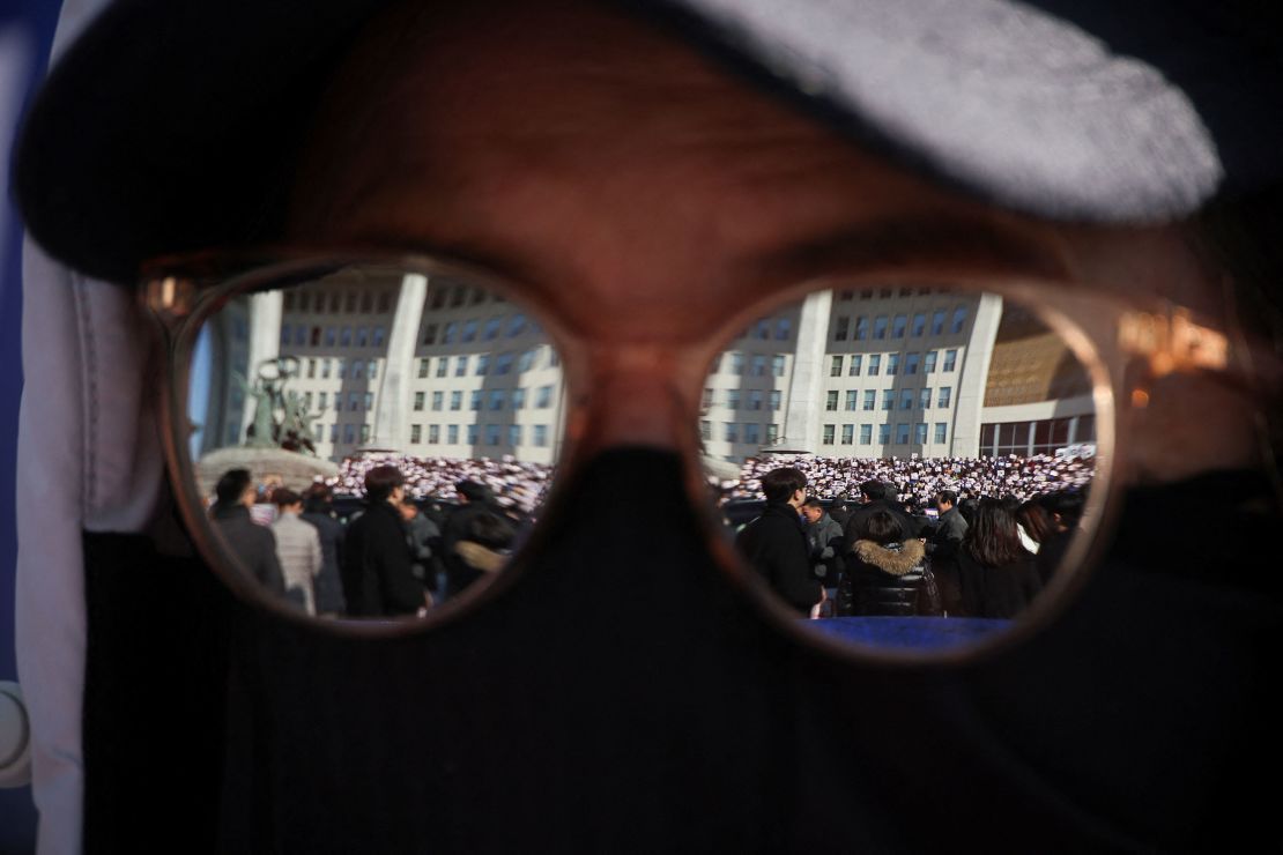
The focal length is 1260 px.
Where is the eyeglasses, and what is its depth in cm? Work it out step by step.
Position in the image: (573, 398)
Endpoints: (165, 421), (1244, 383)
Apparent size = sqrt((1244 - 165)**2 + (421 - 383)**2) = 1080 px
Physical size ~ 14.2 cm
Distance from the camera = focal length * physical size / apparent size = 1260 * 14.2 / 1080 = 16.6 cm
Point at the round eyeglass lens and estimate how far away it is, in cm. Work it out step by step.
Position in the image: (903, 463)
Endpoints: (703, 417), (1092, 505)
Apparent size = sqrt((1092 - 703)**2 + (505 - 417)**2) = 399 px
Physical size ~ 5.0 cm
Distance from the camera = focal length * physical size / apparent size = 1260 * 5.0 / 399 = 15.8 cm
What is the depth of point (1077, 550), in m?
0.16
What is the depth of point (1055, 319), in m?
0.15
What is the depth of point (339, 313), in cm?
16.7
